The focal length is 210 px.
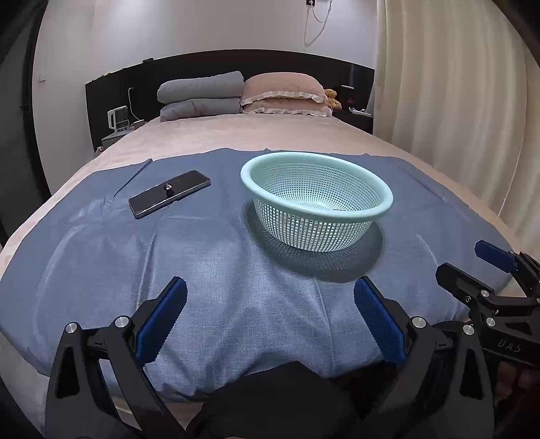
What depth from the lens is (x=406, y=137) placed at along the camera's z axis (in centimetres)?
124.4

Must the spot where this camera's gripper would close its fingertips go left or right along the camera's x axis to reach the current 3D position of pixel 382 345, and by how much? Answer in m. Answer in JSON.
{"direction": "right", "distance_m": 0.050}

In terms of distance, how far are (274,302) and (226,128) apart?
838 millimetres

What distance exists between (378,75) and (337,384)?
2.029 meters

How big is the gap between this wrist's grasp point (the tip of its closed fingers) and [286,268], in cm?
10.7

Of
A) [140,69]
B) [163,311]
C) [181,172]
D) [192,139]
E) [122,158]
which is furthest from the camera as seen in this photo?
[140,69]

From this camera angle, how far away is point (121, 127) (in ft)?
4.329

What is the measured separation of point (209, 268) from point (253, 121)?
39.09 inches

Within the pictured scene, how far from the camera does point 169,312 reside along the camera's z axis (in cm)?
8.3

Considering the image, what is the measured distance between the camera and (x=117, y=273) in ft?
0.675

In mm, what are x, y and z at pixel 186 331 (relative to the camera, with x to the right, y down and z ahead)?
(-81, 110, 172)

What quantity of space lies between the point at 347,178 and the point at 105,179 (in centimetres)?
59.0

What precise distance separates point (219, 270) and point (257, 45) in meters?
1.957

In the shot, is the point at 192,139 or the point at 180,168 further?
the point at 192,139

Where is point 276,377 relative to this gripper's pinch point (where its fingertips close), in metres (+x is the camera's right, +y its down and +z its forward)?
(0.007, 0.095, 0.005)

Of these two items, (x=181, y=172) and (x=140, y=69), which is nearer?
(x=181, y=172)

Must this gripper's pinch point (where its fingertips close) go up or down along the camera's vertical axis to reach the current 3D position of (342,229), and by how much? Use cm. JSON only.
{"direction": "up", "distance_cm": 2.4}

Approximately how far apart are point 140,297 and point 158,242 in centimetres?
8.3

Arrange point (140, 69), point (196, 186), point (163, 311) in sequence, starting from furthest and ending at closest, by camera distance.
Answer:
point (140, 69) → point (196, 186) → point (163, 311)

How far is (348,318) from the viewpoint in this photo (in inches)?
7.38

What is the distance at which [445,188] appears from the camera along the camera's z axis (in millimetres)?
462

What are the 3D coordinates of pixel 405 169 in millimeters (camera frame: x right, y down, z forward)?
(415, -150, 517)

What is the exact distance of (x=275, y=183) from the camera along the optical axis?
0.340 m

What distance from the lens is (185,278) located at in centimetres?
21.5

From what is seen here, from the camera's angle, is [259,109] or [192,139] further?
[259,109]

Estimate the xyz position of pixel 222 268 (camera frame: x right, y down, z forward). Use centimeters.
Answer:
(-5.3, 5.6, 22.9)

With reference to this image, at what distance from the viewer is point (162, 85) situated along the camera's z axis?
111.6 cm
